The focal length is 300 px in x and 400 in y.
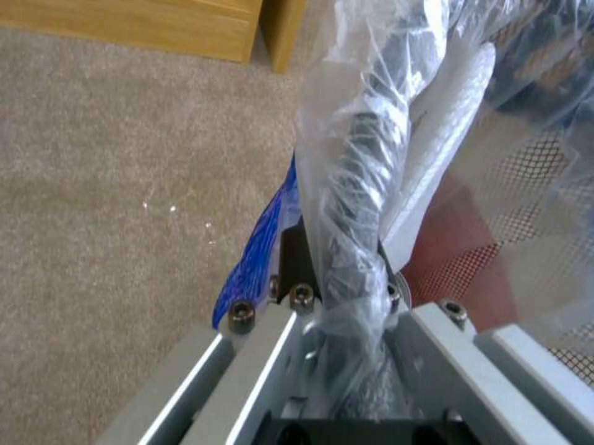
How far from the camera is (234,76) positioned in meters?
0.622

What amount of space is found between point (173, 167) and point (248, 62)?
0.277 metres

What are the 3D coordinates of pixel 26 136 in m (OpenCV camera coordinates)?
(-0.376, -0.090, 0.419)

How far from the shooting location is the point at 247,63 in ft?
2.147

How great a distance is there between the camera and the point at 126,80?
1.711 feet

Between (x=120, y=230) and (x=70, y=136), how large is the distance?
0.465 feet

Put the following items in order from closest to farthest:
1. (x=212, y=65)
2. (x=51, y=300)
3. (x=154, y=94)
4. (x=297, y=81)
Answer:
(x=51, y=300)
(x=154, y=94)
(x=212, y=65)
(x=297, y=81)

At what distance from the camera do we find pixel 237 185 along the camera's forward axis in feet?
1.677

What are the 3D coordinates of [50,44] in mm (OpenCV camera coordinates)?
(-406, -219, 496)

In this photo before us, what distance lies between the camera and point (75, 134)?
0.447 m

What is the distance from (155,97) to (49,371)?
0.352 meters

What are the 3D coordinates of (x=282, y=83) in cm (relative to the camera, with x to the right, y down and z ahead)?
(-3.0, -22.9, 66.6)

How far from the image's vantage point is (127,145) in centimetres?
46.9

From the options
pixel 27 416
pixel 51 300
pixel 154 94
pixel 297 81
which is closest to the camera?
pixel 27 416

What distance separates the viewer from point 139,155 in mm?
469

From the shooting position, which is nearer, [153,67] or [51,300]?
[51,300]

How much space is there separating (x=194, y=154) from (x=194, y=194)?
0.210 ft

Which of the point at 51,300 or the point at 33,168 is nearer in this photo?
the point at 51,300

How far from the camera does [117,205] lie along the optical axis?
1.392 ft

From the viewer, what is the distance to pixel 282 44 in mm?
645

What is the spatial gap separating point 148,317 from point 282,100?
415 mm

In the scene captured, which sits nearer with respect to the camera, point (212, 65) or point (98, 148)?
point (98, 148)

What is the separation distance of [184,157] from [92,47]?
0.760ft
